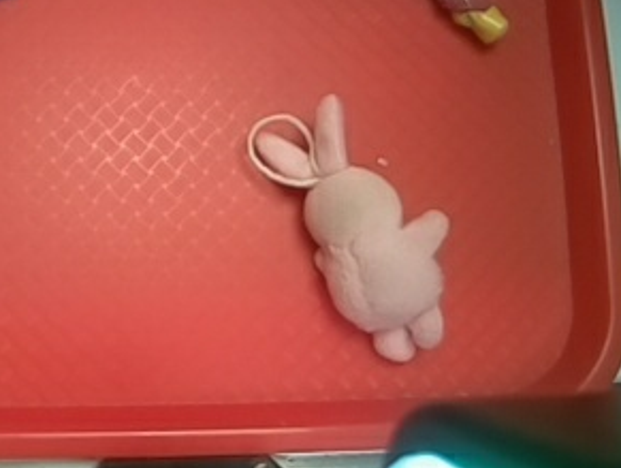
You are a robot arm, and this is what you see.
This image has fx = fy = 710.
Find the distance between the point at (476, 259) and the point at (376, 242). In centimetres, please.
5.4cm
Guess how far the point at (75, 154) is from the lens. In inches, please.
11.2in
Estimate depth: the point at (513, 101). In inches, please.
13.4in
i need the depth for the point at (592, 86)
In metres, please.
0.337m
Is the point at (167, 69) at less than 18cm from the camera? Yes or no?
No
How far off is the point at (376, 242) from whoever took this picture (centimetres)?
29.9cm
